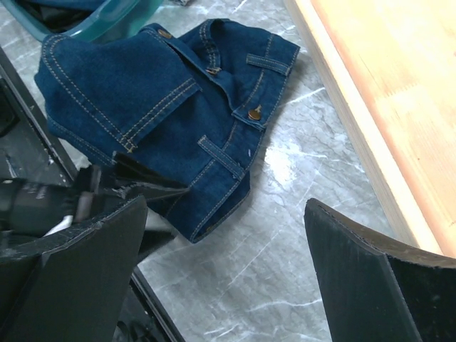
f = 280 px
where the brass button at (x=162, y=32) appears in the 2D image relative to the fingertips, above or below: above
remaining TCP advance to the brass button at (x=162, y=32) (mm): 241
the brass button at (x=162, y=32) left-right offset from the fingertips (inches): left by 3
